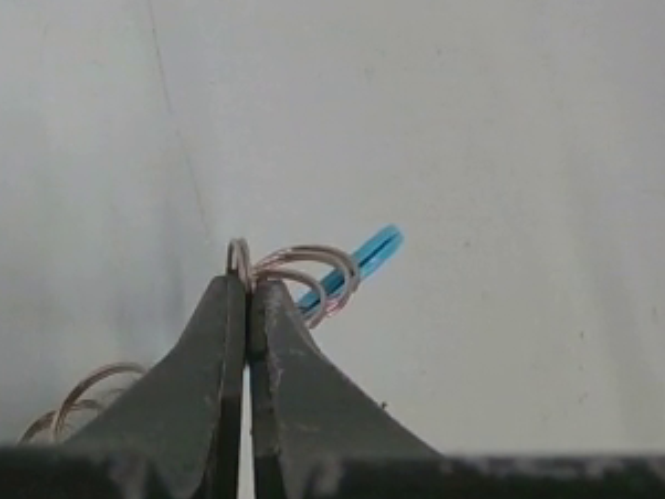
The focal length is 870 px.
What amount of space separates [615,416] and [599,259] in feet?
0.260

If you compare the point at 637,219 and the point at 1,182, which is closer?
the point at 1,182

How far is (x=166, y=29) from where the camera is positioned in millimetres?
366

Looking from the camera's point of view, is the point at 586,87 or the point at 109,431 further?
the point at 586,87

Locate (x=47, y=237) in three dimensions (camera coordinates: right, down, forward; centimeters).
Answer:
(-10.5, -0.4, 31.1)

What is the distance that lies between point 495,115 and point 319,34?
0.105 m

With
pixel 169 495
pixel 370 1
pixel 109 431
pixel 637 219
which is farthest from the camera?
pixel 637 219

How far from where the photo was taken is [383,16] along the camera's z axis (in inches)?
17.05

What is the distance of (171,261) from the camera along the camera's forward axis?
0.333 metres

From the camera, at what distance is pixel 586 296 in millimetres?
439

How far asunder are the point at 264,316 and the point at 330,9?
31.9cm

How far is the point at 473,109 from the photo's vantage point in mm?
444

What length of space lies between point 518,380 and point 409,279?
68 millimetres

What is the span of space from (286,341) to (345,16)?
0.332m

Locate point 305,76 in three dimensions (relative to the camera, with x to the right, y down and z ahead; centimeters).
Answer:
(-1.3, -8.0, 39.6)

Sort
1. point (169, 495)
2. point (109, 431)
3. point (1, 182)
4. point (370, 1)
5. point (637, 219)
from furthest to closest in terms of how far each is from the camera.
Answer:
1. point (637, 219)
2. point (370, 1)
3. point (1, 182)
4. point (109, 431)
5. point (169, 495)

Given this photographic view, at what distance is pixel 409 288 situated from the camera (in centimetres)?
38.7

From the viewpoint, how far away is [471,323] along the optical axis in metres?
0.398

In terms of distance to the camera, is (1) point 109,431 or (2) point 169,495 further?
(1) point 109,431

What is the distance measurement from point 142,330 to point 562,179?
0.802 feet

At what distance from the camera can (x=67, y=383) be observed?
0.299m

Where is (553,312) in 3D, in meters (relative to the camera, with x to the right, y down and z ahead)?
(0.104, 0.029, 0.425)

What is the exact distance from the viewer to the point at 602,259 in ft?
1.488
